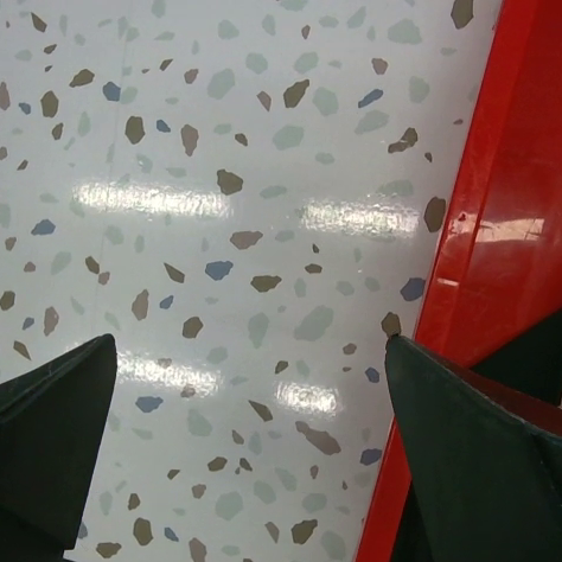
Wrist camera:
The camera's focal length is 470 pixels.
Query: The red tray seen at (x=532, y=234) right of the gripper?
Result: yes
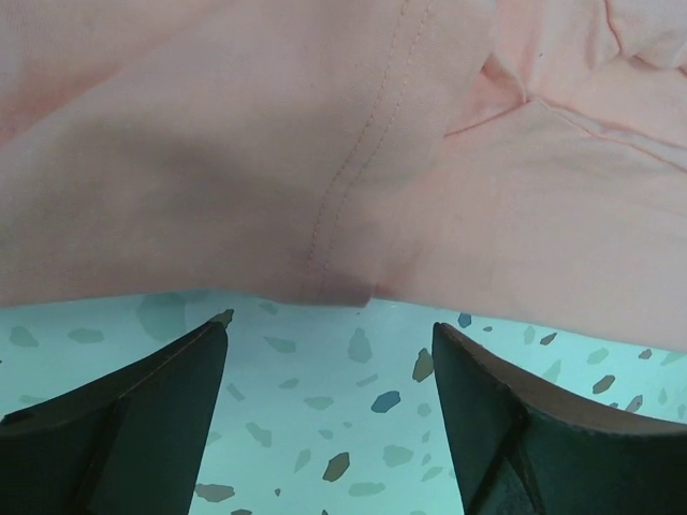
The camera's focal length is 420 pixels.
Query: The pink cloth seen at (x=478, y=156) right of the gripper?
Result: yes
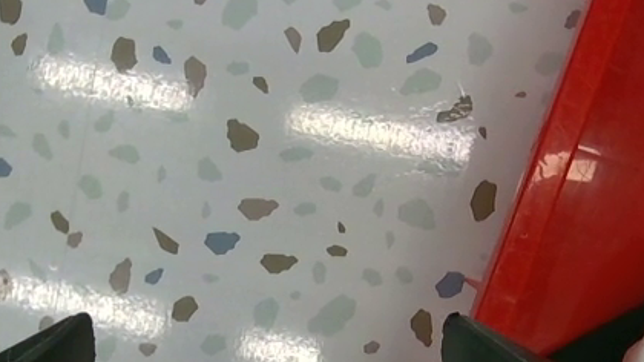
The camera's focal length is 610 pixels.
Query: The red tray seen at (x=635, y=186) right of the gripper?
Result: yes
